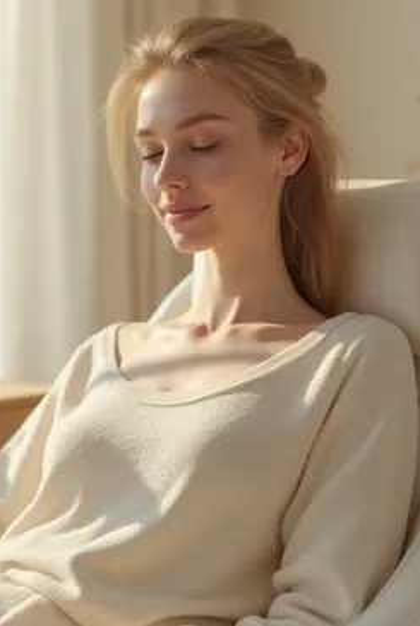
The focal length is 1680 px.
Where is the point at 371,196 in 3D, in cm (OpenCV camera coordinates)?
(19, -14, 194)

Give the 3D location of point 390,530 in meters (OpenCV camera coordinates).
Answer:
(0.18, 0.22, 1.69)

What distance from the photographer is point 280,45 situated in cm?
191

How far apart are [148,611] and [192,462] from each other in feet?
0.52

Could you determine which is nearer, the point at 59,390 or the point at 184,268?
the point at 59,390

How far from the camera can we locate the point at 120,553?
1.75 meters

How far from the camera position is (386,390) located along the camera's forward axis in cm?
173

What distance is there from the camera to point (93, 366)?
6.55 feet

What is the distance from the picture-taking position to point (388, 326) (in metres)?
1.80

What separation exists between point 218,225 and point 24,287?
1.60m

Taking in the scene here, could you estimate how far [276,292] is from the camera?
1.92m

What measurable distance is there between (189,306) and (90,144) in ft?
4.54

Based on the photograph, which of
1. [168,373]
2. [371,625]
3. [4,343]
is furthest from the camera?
[4,343]

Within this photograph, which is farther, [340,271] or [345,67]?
[345,67]

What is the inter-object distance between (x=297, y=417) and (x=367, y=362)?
3.6 inches

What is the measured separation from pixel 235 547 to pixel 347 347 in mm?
239

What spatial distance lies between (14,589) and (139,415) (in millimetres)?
229

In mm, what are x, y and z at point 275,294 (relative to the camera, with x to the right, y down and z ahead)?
(75, -22, 1922)

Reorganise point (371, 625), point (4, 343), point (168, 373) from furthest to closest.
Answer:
point (4, 343) > point (168, 373) > point (371, 625)

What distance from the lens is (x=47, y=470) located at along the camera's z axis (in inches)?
74.7

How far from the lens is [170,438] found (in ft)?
5.85

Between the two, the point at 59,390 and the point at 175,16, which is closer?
the point at 59,390

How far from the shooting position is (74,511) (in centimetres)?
184
